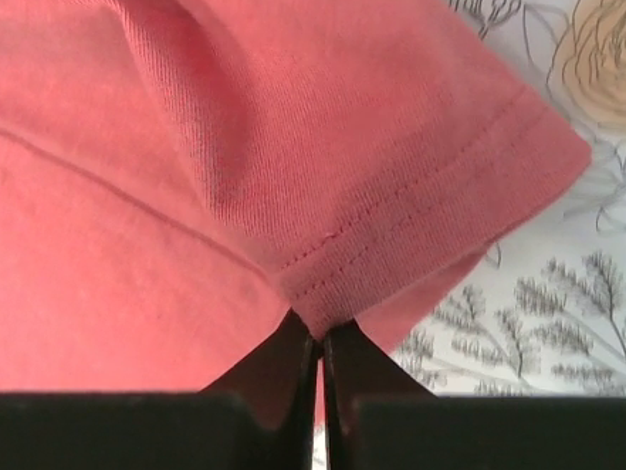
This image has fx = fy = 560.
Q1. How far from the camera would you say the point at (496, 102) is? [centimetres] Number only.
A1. 12.0

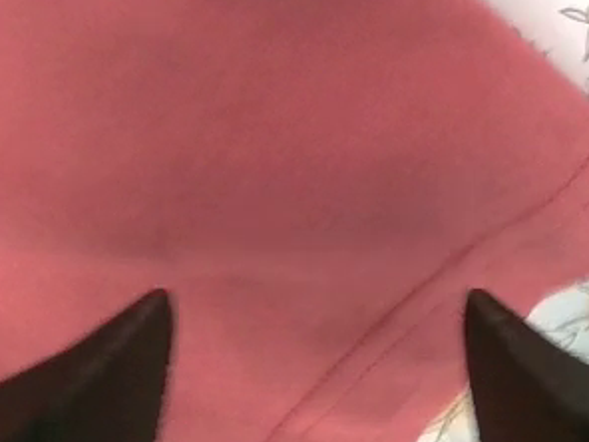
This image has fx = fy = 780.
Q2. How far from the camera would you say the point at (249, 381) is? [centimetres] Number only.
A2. 18.6

